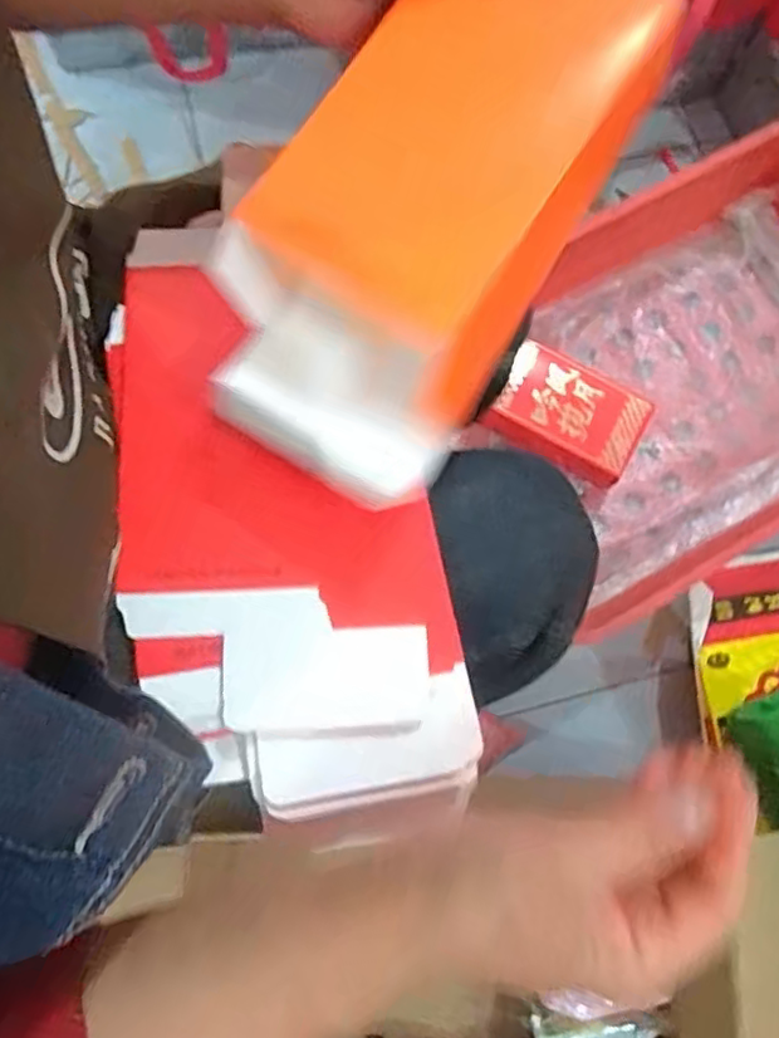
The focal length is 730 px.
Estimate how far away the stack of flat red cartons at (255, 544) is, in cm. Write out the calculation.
Edges: (191, 231), (326, 817)
True span ≈ 28.2 cm
Span in the image = √((326 − 191)² + (817 − 231)²) = 601 px
Distance = focal length × true span / span in the image = 730 × 28.2 / 601 = 34.3 cm
